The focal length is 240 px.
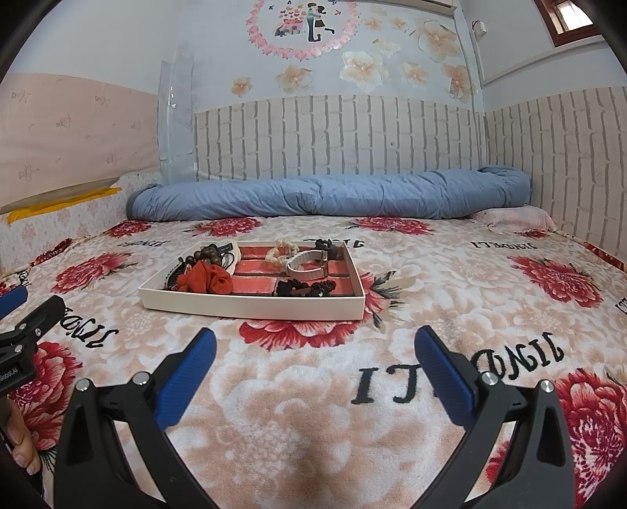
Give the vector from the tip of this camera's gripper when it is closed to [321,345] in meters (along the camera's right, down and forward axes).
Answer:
(0.007, 0.063, 0.129)

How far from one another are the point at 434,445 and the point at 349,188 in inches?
35.81

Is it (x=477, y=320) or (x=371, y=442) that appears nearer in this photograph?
(x=371, y=442)

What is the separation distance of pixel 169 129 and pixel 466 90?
1.92 metres

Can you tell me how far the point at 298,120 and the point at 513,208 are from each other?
117.6 centimetres

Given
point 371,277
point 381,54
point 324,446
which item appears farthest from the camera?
point 381,54

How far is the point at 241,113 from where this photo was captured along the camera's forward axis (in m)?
1.20

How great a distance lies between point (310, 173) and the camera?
1307 millimetres

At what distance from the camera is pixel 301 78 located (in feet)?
3.64

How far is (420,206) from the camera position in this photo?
2.848ft

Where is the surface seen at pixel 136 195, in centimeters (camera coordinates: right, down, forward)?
(-95.3, -33.0, 100.2)

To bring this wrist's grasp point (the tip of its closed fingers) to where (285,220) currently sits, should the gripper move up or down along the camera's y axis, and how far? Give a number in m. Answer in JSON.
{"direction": "up", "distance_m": 0.168}

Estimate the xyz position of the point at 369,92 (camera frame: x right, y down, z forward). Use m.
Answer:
(0.310, -0.930, 1.112)

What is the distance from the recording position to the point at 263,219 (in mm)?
933

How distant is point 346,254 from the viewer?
463 mm

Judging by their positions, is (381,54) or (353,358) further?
(381,54)

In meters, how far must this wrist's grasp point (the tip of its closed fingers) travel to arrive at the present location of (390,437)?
0.12

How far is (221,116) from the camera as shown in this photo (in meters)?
1.21

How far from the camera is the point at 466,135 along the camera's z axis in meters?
1.12

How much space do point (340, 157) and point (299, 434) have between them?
4.332 ft

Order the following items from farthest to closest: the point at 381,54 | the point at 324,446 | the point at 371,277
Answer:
the point at 381,54
the point at 371,277
the point at 324,446

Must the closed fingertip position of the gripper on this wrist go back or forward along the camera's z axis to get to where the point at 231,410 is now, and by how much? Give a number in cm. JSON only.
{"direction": "forward", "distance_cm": 3.6}

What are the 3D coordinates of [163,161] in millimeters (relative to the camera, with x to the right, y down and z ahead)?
(-979, -619, 1254)

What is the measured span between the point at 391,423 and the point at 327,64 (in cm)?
154.3

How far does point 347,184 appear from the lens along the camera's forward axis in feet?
3.13

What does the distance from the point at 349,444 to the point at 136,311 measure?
1.143 ft

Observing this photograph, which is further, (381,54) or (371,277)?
(381,54)
